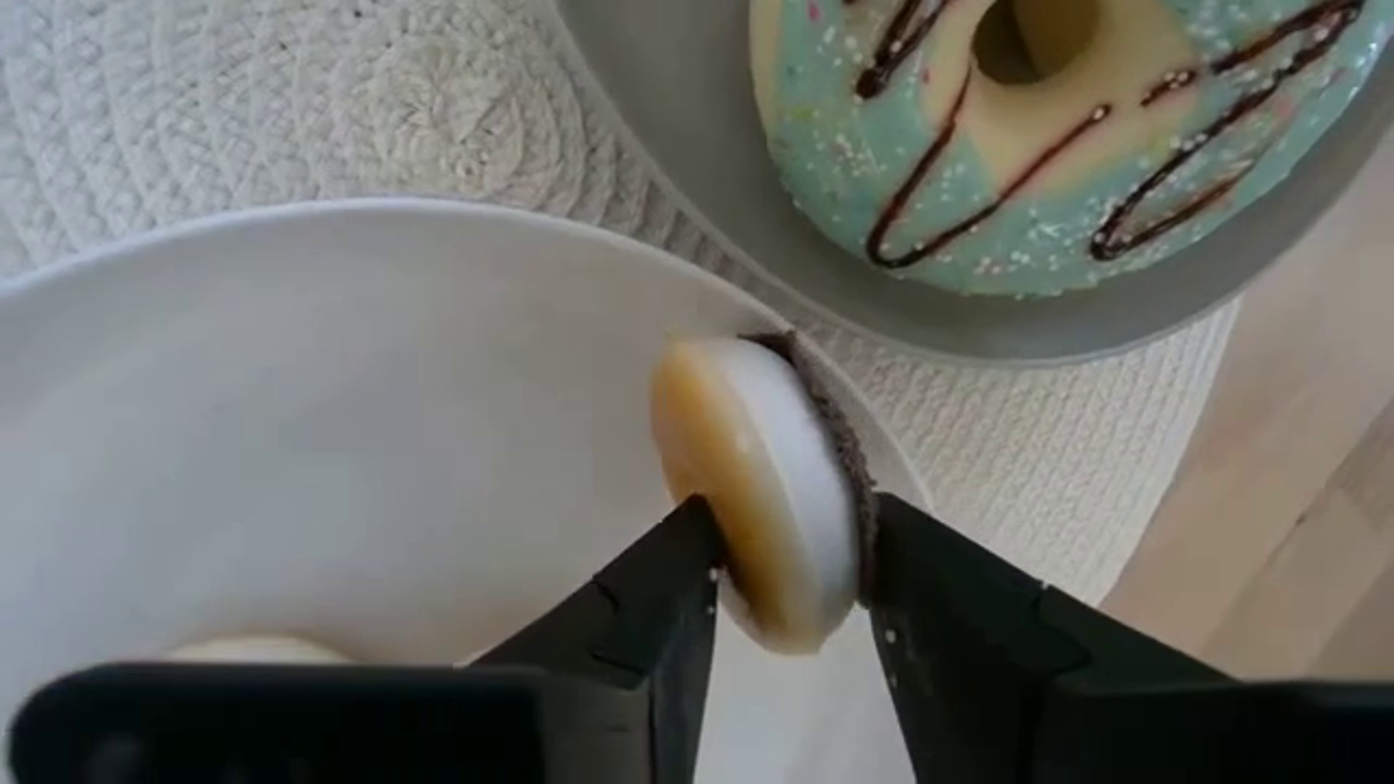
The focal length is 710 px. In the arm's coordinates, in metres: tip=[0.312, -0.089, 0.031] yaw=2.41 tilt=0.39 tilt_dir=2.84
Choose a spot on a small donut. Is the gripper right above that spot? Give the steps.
Small donut: at (761, 491)
Going straight down, the gripper lands at: (768, 520)
Gap right in the image ≈ -0.010 m
Gap up in the image ≈ 0.011 m
Image right, in the arm's axes = (cos(yaw), sin(yaw)) = (cos(2.41), sin(2.41)) = (-0.744, 0.668)
Image up, in the arm's axes = (-sin(yaw), cos(yaw)) = (-0.668, -0.744)
Move = gap right × image right + gap up × image up = -0.010 × (-0.744, 0.668) + 0.011 × (-0.668, -0.744) = (0.000, -0.015) m
Goal = tip + move = (0.312, -0.089) + (0.000, -0.015) = (0.312, -0.104) m
Distance to move = √(0.000² + (-0.015)²) = 0.015 m
Lined up (within 0.02 m)? 0.015 < 0.02, so yes
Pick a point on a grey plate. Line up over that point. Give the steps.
Grey plate: at (719, 197)
Going straight down, the gripper lands at: (768, 520)
Gap right in the image ≈ -0.002 m
Gap up in the image ≈ 0.050 m
Image right, in the arm's axes = (cos(yaw), sin(yaw)) = (cos(2.41), sin(2.41)) = (-0.744, 0.668)
Image up, in the arm's axes = (-sin(yaw), cos(yaw)) = (-0.668, -0.744)
Move = gap right × image right + gap up × image up = -0.002 × (-0.744, 0.668) + 0.050 × (-0.668, -0.744) = (-0.032, -0.039) m
Goal = tip + move = (0.312, -0.089) + (-0.032, -0.039) = (0.280, -0.128) m
Distance to move = √((-0.032)² + (-0.039)²) = 0.050 m
Lined up before the move (within 0.02 m)? 0.050 ≥ 0.02, so no
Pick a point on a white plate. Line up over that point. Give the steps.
White plate: at (327, 414)
Going straight down, the gripper lands at: (768, 520)
Gap right in the image ≈ -0.064 m
Gap up in the image ≈ 0.016 m
Image right, in the arm's axes = (cos(yaw), sin(yaw)) = (cos(2.41), sin(2.41)) = (-0.744, 0.668)
Image up, in the arm's axes = (-sin(yaw), cos(yaw)) = (-0.668, -0.744)
Move = gap right × image right + gap up × image up = -0.064 × (-0.744, 0.668) + 0.016 × (-0.668, -0.744) = (0.037, -0.055) m
Goal = tip + move = (0.312, -0.089) + (0.037, -0.055) = (0.349, -0.144) m
Distance to move = √(0.037² + (-0.055)²) = 0.066 m
Lined up before the move (within 0.02 m)? 0.066 ≥ 0.02, so no
